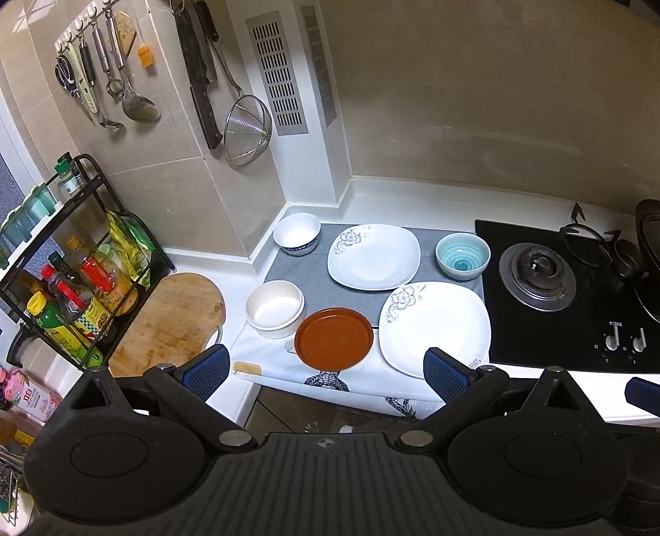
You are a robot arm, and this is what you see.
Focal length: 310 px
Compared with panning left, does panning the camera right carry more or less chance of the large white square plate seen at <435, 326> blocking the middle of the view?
more
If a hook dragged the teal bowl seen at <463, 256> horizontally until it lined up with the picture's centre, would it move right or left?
left
